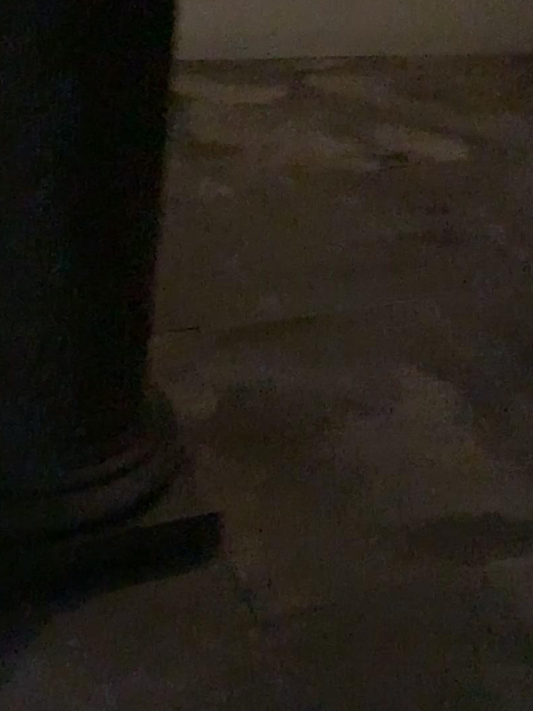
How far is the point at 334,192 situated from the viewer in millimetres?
3674

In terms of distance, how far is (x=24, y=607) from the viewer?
1.92 meters

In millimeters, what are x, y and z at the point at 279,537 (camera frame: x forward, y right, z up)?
(2134, 26, -366)

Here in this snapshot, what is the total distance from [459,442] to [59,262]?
1.19 m

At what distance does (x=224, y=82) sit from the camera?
14.9 ft

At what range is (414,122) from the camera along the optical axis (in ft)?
14.4

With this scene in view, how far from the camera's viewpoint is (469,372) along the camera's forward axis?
279cm

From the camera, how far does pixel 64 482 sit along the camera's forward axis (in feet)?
6.28

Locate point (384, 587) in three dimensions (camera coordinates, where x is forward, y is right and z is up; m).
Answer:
(2.08, 0.23, -0.45)

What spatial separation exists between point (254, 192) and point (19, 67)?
208 cm

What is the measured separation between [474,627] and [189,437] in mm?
756

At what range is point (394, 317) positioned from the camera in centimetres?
299

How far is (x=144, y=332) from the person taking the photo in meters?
2.10

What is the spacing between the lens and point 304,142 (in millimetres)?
4035

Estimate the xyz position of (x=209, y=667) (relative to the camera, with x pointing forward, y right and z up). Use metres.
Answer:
(1.86, -0.10, -0.54)
